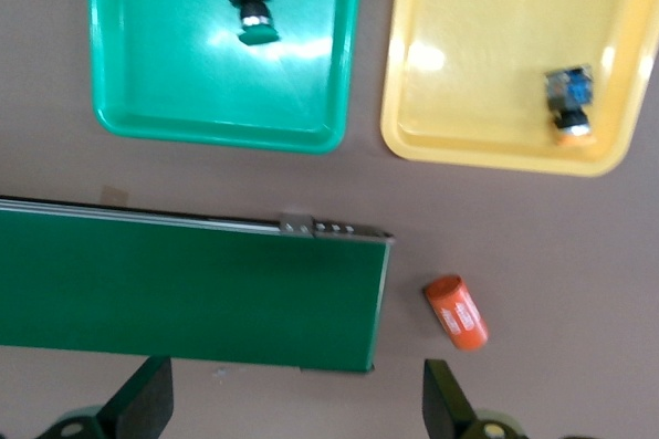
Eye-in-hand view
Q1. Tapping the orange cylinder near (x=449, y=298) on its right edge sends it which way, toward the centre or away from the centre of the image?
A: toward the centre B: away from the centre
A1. A

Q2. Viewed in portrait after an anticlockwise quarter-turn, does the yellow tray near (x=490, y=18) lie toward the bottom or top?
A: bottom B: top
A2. B

